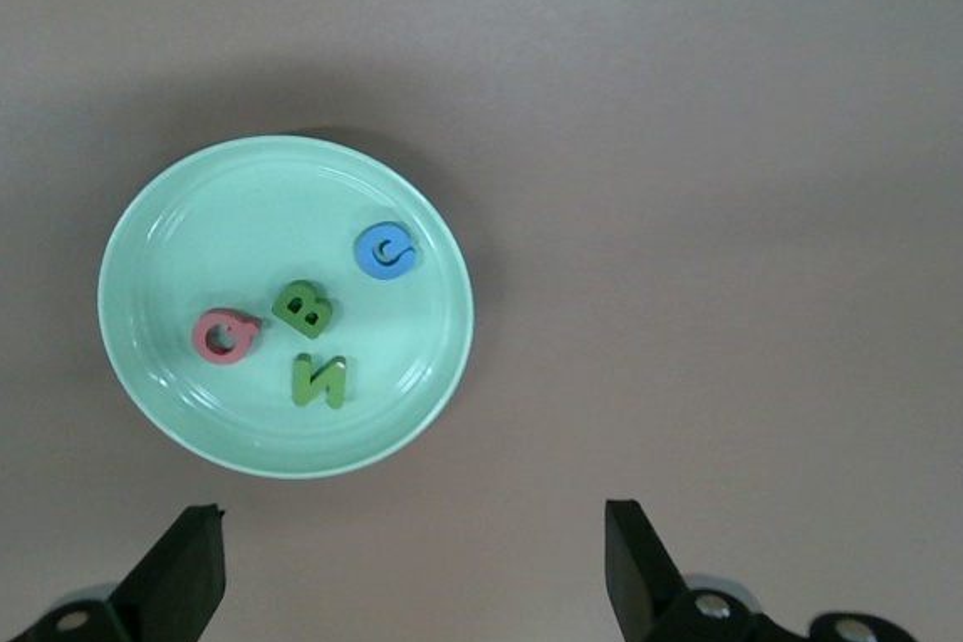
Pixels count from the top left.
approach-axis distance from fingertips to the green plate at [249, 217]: 198mm
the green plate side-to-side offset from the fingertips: Left 100mm
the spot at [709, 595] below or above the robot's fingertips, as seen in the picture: Below
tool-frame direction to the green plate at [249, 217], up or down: Up
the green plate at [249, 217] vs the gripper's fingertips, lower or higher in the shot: Higher
